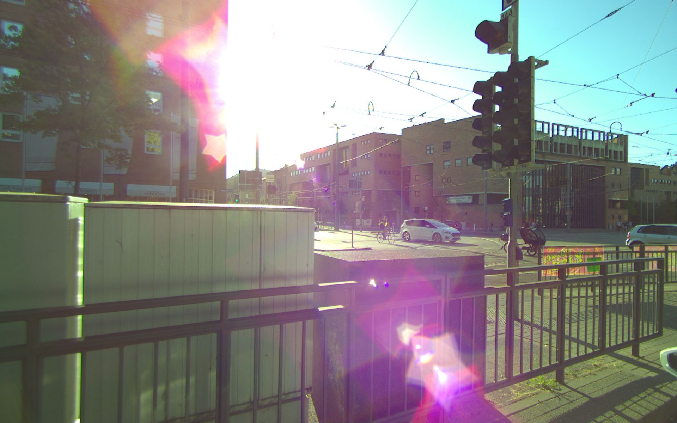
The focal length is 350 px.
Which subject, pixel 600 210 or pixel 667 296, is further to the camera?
pixel 600 210

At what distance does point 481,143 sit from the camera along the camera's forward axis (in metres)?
5.32

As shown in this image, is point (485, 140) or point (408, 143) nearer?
point (485, 140)

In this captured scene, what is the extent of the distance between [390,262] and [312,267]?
291 cm

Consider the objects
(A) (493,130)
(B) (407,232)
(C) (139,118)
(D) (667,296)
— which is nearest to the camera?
(A) (493,130)

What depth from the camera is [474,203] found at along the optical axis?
209 feet

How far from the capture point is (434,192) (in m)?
70.4

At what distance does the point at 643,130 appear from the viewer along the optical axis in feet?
51.0

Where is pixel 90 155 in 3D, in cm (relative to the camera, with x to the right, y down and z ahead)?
(-1687, -381, 2336)

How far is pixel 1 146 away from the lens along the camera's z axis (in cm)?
2122

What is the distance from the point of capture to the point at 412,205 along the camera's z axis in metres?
74.9

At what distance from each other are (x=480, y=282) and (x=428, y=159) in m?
65.9

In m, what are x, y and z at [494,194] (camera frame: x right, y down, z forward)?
(29.76, -3.65, 67.47)

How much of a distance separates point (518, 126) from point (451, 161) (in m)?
66.3

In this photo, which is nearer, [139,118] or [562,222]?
[139,118]

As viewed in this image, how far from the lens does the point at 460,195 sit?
66127 mm

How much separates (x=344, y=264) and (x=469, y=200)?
6786 centimetres

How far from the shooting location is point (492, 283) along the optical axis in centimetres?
846

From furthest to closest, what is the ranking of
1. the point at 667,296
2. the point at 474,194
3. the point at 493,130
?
the point at 474,194, the point at 667,296, the point at 493,130

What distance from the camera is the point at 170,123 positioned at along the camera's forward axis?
13.3 metres

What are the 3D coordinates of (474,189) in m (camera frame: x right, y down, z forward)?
(24.47, -4.33, 63.61)

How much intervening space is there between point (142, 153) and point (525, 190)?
63326mm

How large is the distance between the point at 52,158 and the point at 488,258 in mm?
26342
